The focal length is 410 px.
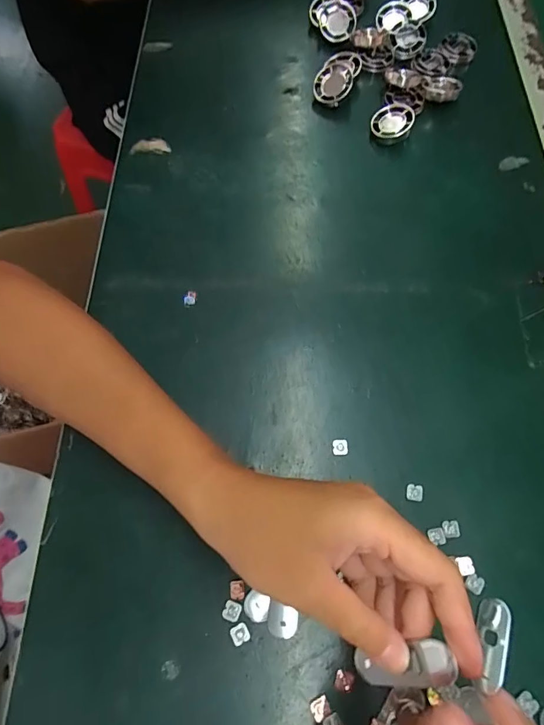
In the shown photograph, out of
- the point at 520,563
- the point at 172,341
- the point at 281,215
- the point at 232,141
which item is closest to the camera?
the point at 520,563

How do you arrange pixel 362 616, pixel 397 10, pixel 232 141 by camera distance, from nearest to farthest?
pixel 362 616 < pixel 232 141 < pixel 397 10

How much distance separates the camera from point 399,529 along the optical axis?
181mm

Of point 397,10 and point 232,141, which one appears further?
point 397,10

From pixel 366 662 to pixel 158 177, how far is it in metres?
0.398

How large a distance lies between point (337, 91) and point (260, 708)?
513 mm

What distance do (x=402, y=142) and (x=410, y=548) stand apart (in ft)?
1.206

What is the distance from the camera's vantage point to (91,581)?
24.8cm

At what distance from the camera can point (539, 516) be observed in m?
0.268

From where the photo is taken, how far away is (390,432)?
0.951 ft

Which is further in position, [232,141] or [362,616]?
[232,141]

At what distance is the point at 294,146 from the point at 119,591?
1.296 ft

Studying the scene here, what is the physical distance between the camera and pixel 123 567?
0.250 meters

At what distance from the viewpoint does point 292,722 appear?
8.76 inches

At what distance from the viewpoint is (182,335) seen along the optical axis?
32.0cm

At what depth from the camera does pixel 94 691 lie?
8.94 inches

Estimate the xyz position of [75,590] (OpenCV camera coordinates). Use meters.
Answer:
(-0.120, 0.139, 0.246)

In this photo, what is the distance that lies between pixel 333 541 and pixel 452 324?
21.3 centimetres

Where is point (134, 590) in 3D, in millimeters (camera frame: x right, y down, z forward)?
(-84, 139, 246)

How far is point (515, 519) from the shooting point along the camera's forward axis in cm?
26.7

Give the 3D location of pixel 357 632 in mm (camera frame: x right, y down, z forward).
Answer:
(38, 121, 179)

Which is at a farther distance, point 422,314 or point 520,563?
point 422,314
